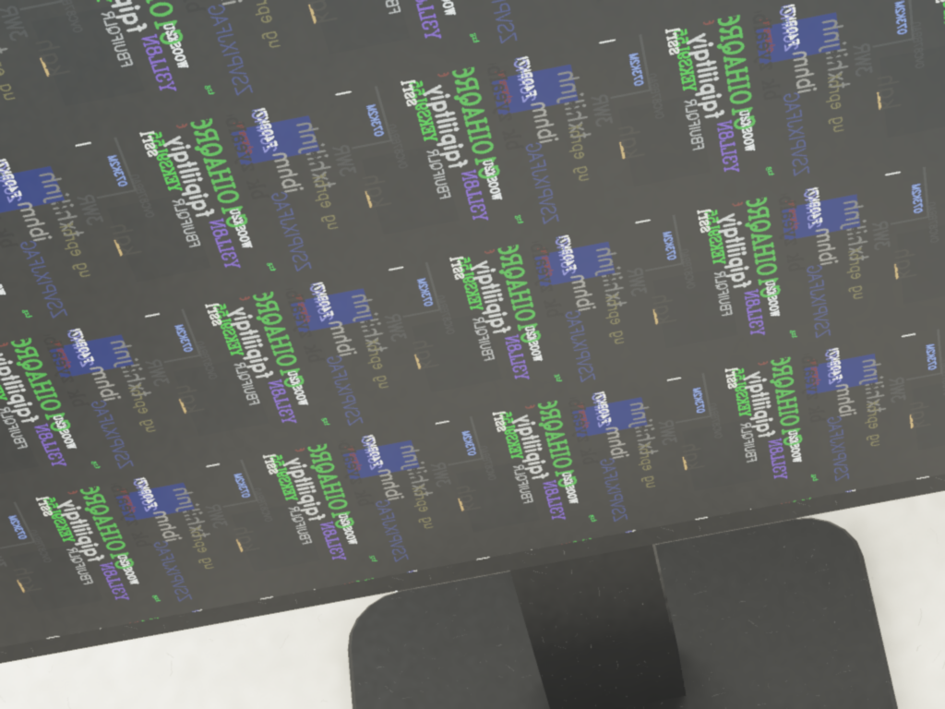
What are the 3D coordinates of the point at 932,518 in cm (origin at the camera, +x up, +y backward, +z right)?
(-6.9, -122.2, 19.4)

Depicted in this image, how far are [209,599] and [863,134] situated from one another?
316mm

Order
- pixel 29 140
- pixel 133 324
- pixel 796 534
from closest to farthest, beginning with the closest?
pixel 29 140 → pixel 133 324 → pixel 796 534

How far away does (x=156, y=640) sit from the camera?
1253mm

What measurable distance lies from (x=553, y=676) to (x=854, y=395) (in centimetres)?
20.3

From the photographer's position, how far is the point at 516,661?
1201mm

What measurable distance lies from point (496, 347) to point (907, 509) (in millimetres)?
306

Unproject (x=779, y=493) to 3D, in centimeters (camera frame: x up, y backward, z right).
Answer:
(-5.1, -106.3, 11.3)

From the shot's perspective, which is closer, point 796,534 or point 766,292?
point 766,292

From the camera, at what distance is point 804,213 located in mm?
950

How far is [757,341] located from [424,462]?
0.13m

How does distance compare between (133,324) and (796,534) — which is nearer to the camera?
(133,324)

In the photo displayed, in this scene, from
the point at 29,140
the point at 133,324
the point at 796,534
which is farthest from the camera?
the point at 796,534

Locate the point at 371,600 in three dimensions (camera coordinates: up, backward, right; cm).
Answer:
(-10.6, -124.6, -4.3)

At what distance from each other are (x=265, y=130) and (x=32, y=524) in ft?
0.69

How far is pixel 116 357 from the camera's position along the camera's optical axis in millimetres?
972

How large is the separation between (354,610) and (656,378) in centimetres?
28.3

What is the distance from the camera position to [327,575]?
1075mm

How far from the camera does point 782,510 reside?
107.2 cm

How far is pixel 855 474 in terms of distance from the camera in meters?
1.06

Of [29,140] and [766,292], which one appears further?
[766,292]

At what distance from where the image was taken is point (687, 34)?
0.88m

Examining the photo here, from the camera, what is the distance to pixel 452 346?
98.4 cm
